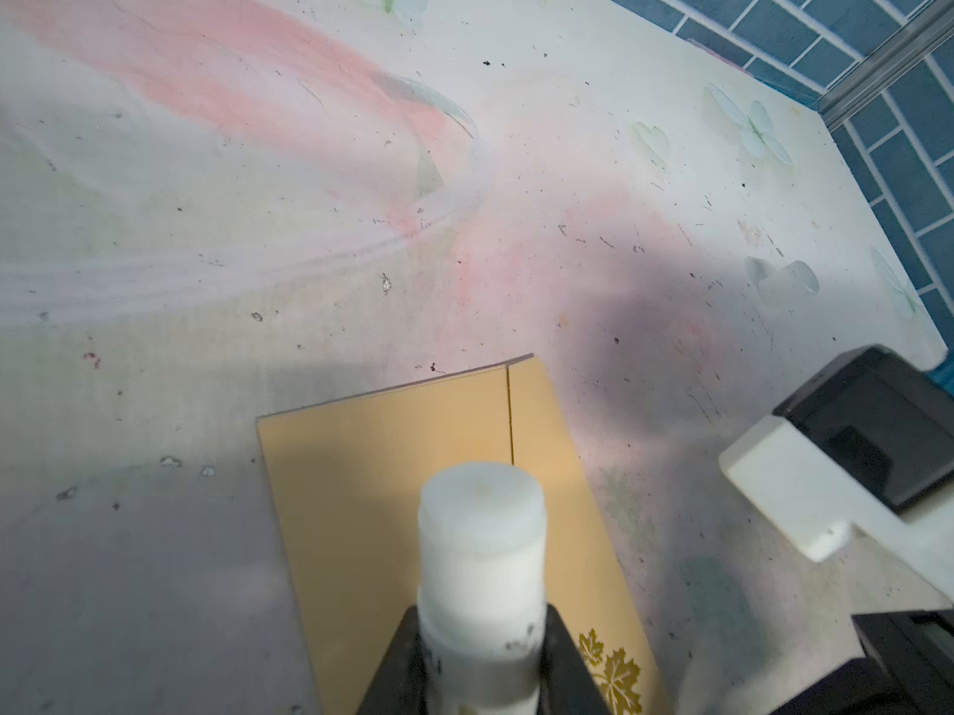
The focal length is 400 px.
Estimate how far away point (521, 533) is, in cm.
6.5
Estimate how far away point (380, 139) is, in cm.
18.3
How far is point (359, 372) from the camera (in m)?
0.141
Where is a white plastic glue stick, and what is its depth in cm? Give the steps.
Position in the image: (483, 519)
Edge pixels: (419, 588), (544, 589)
Size in pixels = √((544 - 419)² + (589 - 588)²) = 125 px
Physical size ≈ 2.1 cm
Depth = focal length × physical size / size in pixels = 400 × 2.1 / 125 = 6.7 cm
